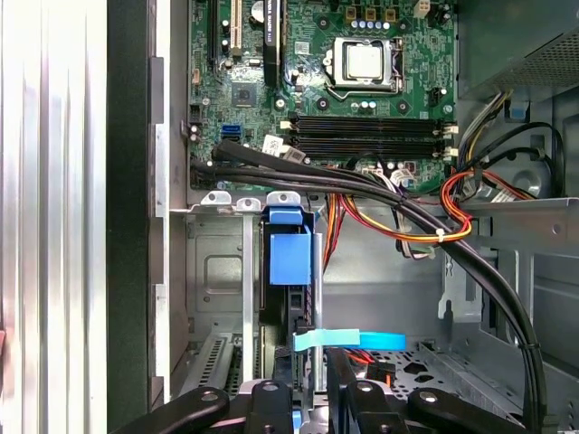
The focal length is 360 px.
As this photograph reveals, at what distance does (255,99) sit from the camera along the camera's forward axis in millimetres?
321

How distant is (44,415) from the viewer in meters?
0.323

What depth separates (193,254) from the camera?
330 mm

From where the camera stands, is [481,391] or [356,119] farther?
[356,119]

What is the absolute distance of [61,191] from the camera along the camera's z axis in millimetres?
326

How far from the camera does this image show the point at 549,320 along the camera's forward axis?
0.913ft

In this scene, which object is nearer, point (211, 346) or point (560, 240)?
point (560, 240)

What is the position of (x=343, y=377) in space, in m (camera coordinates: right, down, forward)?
(0.018, 0.052, 0.119)

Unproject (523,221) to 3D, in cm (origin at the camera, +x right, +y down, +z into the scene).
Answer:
(16.1, 0.0, 24.5)

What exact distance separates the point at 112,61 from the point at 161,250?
3.50 inches

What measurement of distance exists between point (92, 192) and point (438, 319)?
1.152ft

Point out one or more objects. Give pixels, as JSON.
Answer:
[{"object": "blue data cable", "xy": [350, 340]}]

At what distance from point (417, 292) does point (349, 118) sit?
17.9 centimetres

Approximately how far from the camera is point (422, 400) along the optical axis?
0.104m

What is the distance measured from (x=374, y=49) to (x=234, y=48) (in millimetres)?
125

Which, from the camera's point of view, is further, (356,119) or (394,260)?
(394,260)

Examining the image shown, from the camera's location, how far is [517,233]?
25.1 cm

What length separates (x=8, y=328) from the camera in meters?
0.322
